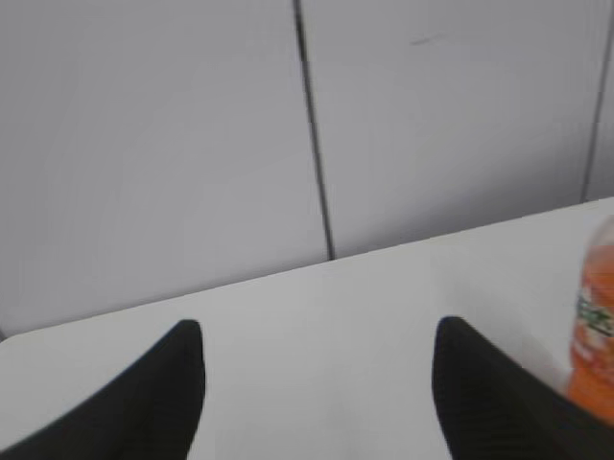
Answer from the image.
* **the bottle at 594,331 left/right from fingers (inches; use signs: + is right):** 5
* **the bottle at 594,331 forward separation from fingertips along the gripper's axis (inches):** 4
